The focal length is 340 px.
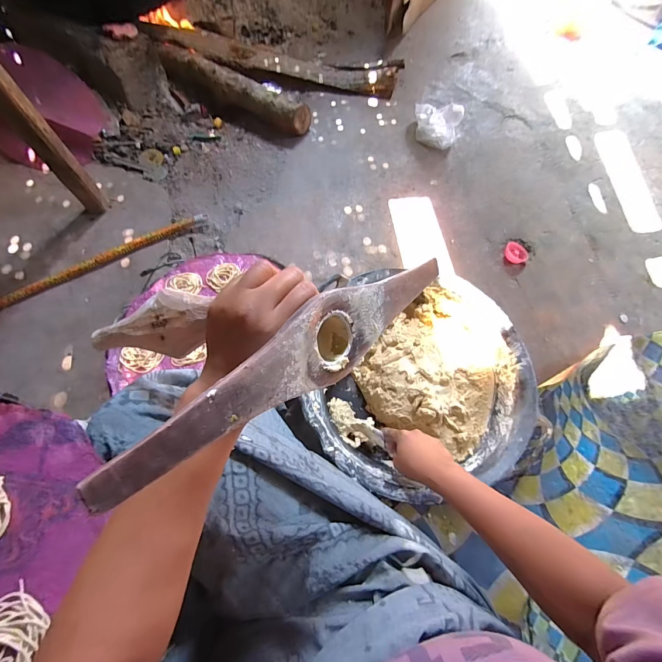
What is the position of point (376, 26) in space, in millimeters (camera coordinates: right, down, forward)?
(173, -1145, 1267)

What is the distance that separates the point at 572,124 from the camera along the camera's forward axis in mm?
1078

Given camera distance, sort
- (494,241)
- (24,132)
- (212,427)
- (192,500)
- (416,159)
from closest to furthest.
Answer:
(212,427) < (192,500) < (24,132) < (494,241) < (416,159)

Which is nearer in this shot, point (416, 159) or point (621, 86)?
point (416, 159)

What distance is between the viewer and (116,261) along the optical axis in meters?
0.867

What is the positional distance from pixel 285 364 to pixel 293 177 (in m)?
0.922

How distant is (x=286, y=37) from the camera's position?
4.052 ft

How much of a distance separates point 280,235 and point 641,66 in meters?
1.454

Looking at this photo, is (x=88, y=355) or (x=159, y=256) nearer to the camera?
(x=88, y=355)

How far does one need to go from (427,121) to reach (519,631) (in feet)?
4.128

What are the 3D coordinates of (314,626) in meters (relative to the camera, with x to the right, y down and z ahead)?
(-0.016, 0.281, 0.320)

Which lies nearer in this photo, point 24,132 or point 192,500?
point 192,500

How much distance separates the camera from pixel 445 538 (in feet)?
2.126

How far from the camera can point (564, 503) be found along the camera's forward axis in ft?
2.258

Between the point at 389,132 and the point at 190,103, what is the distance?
0.645 meters

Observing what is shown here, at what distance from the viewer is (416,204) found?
964mm

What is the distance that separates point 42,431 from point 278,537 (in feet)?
0.860

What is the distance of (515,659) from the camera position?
0.704 feet

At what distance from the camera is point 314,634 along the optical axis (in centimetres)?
31.6

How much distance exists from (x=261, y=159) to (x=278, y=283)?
0.944m

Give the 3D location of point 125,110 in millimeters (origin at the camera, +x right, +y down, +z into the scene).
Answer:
(-635, -682, 1041)

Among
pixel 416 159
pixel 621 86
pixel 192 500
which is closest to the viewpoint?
pixel 192 500

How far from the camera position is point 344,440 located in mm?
663
